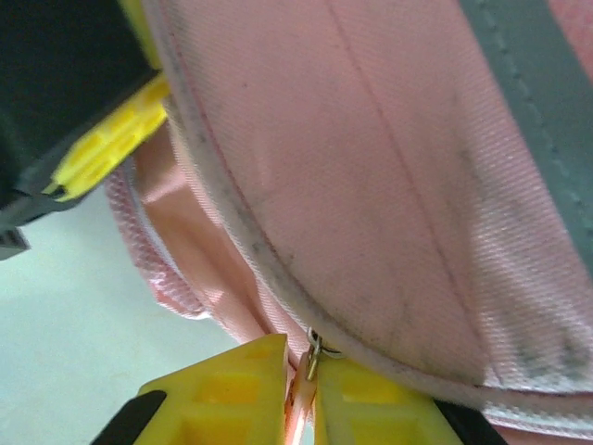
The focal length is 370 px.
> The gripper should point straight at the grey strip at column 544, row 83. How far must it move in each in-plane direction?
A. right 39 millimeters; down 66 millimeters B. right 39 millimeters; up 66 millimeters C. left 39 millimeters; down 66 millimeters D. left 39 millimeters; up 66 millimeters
B
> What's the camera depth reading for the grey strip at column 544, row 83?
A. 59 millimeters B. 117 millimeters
A
